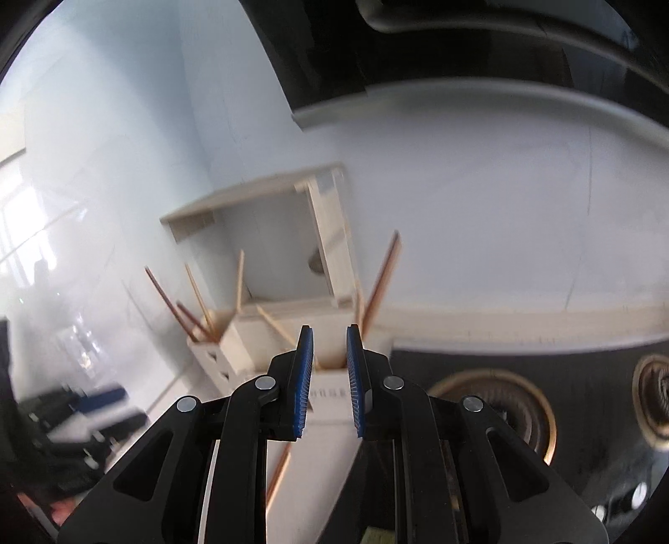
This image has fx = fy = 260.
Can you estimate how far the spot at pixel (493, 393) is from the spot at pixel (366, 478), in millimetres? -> Roughly 189mm.
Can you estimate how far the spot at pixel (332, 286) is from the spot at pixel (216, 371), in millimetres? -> Roughly 185mm.
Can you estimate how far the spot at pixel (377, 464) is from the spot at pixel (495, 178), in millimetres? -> Roughly 393mm.
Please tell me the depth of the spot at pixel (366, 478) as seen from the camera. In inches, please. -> It's roughly 8.8in from the lens.
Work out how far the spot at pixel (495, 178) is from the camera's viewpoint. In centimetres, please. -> About 28.0cm.
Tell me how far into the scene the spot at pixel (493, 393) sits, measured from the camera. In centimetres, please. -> Estimated at 25.5cm.
